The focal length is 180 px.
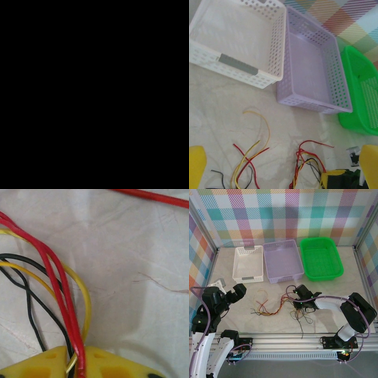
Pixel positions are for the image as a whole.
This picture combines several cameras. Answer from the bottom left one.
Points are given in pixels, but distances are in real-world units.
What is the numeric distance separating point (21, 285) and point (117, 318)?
0.057 m

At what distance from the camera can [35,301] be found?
0.331ft

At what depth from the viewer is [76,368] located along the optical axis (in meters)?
0.089

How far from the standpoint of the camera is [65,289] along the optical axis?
8.4cm

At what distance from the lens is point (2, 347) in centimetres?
10.3

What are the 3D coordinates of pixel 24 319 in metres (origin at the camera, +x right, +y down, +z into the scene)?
(-0.041, 0.021, 0.101)

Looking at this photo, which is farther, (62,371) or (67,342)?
(67,342)

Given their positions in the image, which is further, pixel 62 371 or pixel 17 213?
pixel 17 213

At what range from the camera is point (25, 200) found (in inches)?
4.00

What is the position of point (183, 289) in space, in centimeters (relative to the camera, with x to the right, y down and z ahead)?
(4.2, 0.3, 9.2)

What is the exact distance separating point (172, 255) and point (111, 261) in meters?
0.029

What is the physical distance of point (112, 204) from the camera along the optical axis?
0.315ft

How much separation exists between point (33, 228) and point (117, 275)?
0.055 metres

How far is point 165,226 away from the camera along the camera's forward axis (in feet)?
0.305

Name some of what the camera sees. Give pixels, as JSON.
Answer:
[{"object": "yellow cable", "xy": [85, 297]}, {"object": "black cable", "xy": [29, 312]}]

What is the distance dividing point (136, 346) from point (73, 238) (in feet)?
0.216

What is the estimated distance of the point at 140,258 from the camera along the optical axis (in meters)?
0.094
